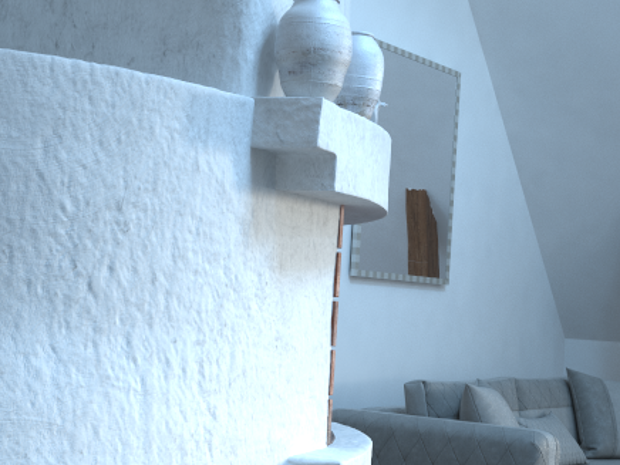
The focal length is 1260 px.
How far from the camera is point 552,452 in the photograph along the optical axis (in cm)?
510

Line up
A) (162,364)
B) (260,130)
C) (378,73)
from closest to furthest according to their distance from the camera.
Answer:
(162,364), (260,130), (378,73)

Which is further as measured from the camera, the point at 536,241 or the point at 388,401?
the point at 536,241

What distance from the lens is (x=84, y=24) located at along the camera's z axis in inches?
140

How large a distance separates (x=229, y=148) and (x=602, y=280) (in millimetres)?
5183

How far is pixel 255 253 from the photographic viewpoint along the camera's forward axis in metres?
3.27

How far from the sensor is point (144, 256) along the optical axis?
298 centimetres

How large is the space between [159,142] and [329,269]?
832 millimetres

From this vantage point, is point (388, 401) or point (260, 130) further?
point (388, 401)

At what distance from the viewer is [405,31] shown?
260 inches

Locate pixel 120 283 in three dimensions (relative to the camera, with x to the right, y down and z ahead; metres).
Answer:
(-0.44, 0.12, 2.93)

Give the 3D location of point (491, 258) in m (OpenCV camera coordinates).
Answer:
(1.08, 0.15, 7.46)

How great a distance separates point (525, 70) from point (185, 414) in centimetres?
471

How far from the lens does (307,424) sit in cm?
355

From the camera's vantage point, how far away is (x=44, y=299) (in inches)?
111

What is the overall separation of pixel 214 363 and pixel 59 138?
2.22 ft

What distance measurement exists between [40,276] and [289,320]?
2.71 feet

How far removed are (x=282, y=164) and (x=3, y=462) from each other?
44.0 inches

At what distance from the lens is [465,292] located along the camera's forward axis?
720 cm

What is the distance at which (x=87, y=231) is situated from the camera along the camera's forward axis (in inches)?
114

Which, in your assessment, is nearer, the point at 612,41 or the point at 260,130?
the point at 260,130

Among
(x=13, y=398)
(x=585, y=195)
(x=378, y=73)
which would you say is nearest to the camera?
(x=13, y=398)

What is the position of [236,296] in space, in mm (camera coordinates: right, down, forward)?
(-185, 163, 3204)
